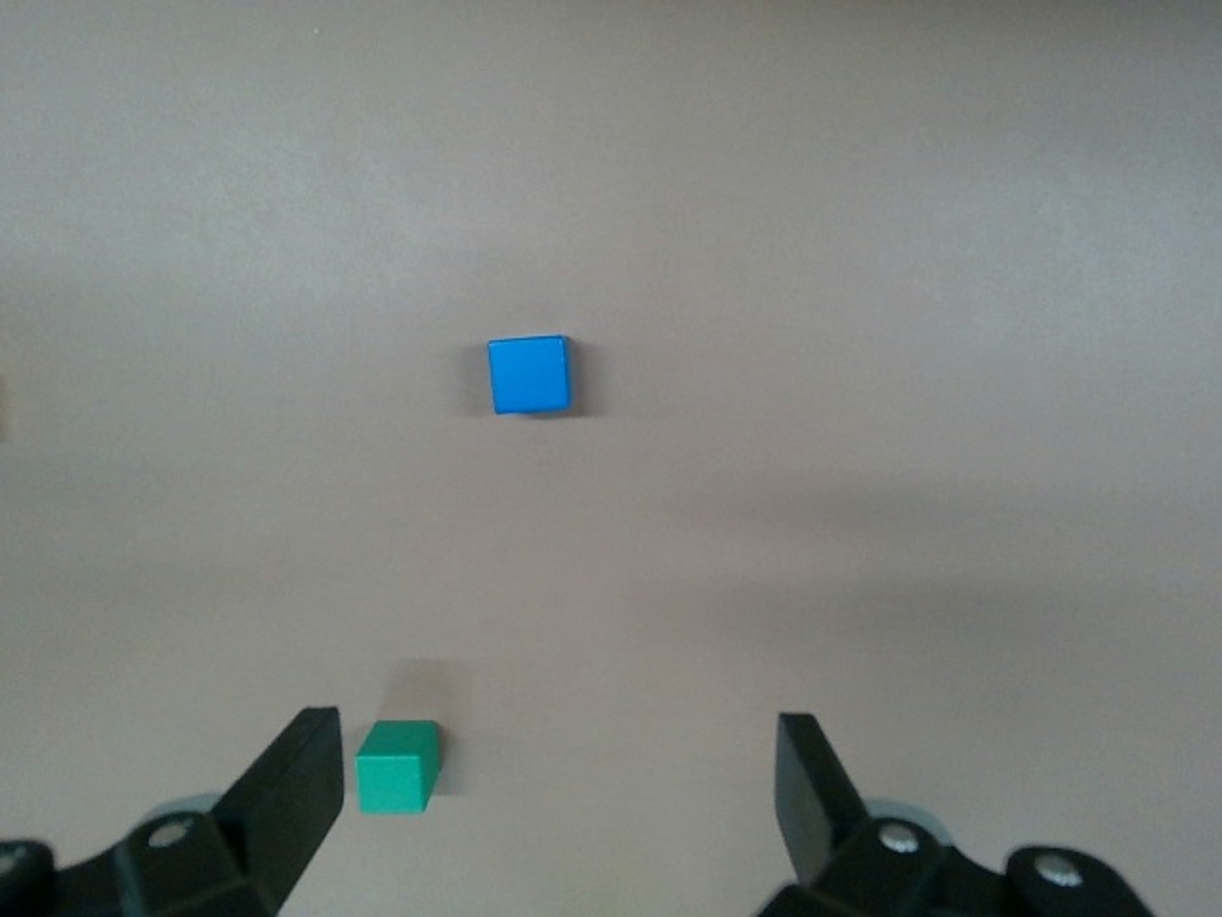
<question>I'd like the distance from the camera to the blue cube.</question>
<answer>~19.4 inches</answer>
<question>Can the hand, opened 3 inches, get around the blue cube? (yes/no)</question>
<answer>yes</answer>
